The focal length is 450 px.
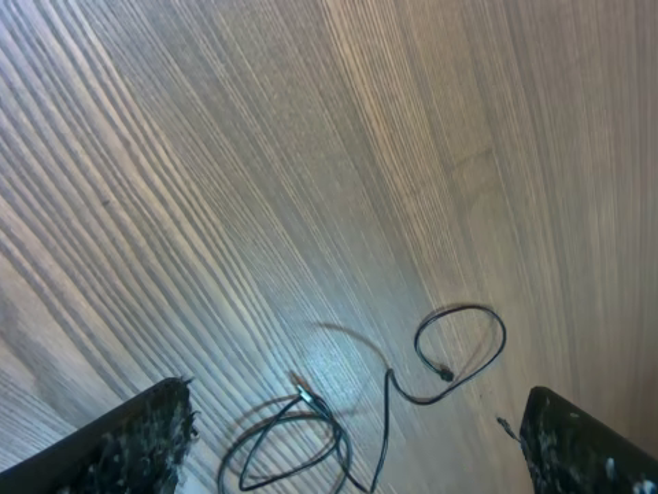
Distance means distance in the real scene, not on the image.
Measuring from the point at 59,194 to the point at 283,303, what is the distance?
0.157 meters

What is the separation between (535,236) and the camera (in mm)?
427

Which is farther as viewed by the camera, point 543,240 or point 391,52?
point 543,240

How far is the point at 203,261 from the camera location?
0.299 meters

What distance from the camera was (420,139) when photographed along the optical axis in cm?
33.3

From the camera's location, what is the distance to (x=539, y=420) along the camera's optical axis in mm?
85

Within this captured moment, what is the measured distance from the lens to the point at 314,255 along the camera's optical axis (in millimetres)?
331

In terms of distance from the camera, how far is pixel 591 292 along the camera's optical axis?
50.4cm

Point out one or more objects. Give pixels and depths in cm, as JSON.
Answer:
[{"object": "coil", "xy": [294, 438], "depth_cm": 38.8}]

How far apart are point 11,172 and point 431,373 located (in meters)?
0.366

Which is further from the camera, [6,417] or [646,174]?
[646,174]

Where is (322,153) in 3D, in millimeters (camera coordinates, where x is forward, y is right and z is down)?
(305, -4, -64)

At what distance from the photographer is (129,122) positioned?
0.253 m

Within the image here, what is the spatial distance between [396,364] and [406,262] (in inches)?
4.05

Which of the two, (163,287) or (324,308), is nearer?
(163,287)

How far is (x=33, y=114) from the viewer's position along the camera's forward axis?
235 mm

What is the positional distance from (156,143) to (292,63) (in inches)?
3.71

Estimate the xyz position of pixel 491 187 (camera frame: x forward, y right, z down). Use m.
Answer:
(0.380, 0.142, -0.052)
